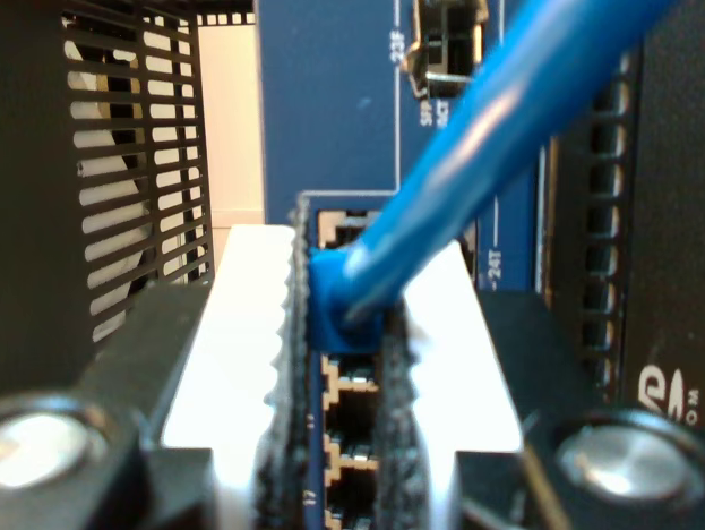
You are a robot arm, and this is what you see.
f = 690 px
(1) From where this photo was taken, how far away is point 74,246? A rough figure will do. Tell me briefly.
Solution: In camera coordinates, point 74,246 has a depth of 34 cm.
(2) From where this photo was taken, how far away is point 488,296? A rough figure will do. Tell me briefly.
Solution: In camera coordinates, point 488,296 has a depth of 9 cm.
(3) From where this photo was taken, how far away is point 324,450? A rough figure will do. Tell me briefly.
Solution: In camera coordinates, point 324,450 has a depth of 12 cm.
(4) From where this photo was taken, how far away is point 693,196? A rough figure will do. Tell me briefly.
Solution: In camera coordinates, point 693,196 has a depth of 10 cm.
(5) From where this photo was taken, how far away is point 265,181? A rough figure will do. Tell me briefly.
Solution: In camera coordinates, point 265,181 has a depth of 11 cm.
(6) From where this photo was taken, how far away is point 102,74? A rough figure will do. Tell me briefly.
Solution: In camera coordinates, point 102,74 has a depth of 36 cm.
